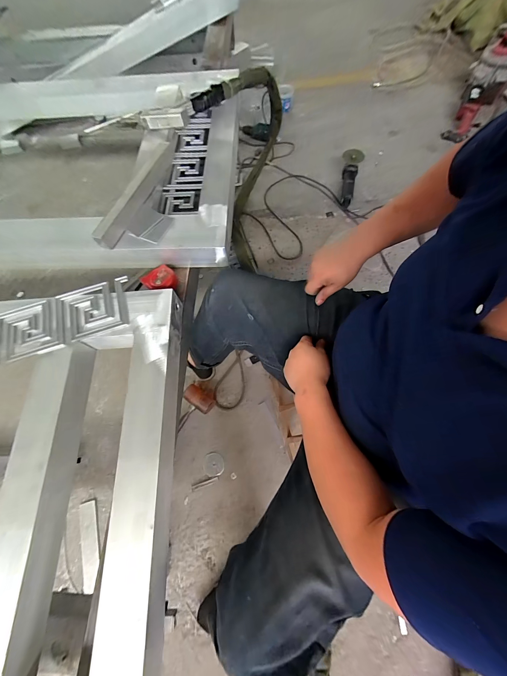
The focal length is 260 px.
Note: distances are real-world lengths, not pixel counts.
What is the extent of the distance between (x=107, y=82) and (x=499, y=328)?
1.242m

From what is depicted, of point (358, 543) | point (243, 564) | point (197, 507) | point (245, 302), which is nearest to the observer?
point (358, 543)

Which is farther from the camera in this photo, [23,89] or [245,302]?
[23,89]

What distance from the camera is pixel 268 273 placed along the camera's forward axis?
3.889 ft

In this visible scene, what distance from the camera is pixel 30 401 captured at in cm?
47.7

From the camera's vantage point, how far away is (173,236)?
589mm

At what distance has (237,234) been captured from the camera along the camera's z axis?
48.71 inches

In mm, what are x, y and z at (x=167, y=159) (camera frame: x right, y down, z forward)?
(-245, -506, 725)

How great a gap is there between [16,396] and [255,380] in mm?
946

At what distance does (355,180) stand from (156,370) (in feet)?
4.761

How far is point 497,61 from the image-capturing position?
1.473 metres

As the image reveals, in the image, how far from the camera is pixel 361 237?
17.71 inches

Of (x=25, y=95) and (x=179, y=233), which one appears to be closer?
(x=179, y=233)

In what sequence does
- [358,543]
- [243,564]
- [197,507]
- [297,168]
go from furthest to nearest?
[297,168] > [197,507] > [243,564] > [358,543]

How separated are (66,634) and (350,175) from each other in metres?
1.863

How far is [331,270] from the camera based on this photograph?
479 mm

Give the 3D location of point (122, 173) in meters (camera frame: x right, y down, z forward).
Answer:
(-0.786, -0.987, 1.536)

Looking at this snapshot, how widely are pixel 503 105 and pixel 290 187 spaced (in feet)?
5.063

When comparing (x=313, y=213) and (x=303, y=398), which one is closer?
(x=303, y=398)

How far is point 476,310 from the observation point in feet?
0.705

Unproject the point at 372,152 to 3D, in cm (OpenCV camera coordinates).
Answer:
(70.8, -110.2, 152.0)

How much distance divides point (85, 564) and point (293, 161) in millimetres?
2117

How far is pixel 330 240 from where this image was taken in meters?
1.230
